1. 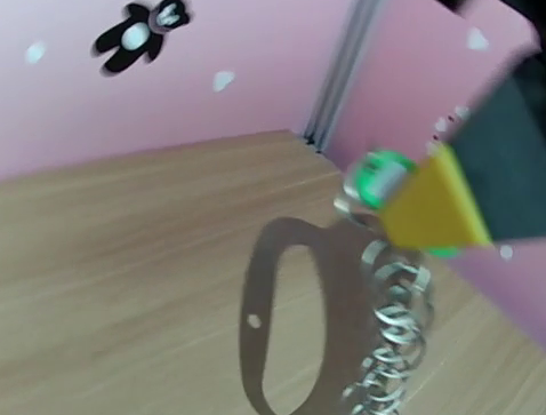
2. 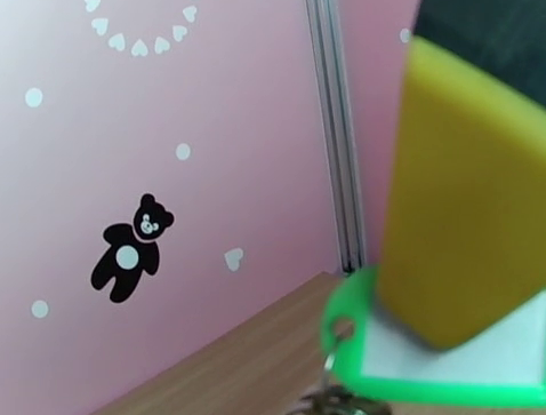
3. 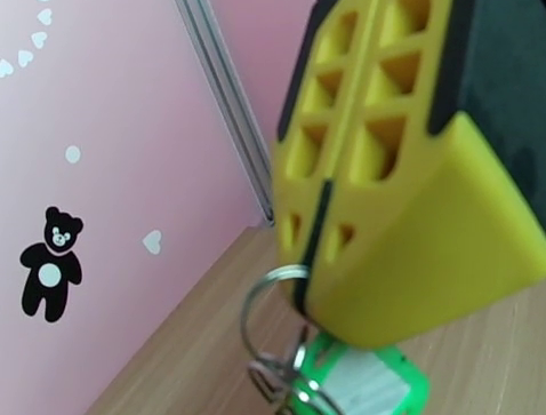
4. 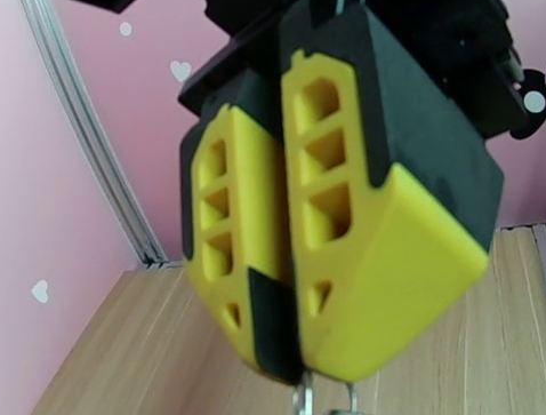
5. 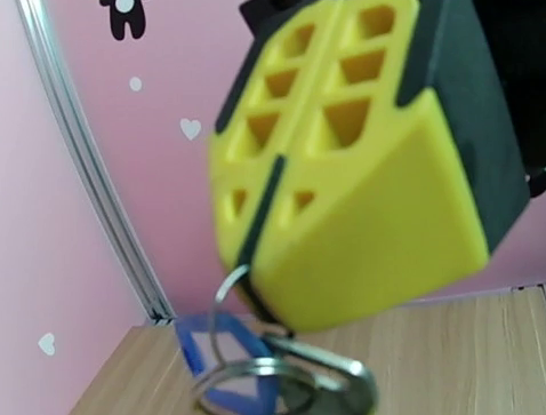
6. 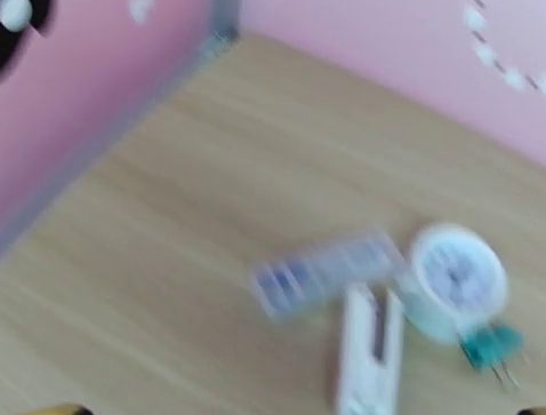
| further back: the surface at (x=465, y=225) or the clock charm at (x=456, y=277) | The surface at (x=465, y=225). |
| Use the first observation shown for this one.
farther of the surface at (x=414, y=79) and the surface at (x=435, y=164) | The surface at (x=414, y=79). |
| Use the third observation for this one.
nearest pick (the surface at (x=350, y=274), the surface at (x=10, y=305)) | The surface at (x=350, y=274). |
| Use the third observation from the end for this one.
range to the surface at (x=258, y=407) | 50 centimeters. |
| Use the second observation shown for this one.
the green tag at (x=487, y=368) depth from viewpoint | 6 centimeters. |
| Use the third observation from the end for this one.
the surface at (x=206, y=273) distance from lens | 11 centimeters. |
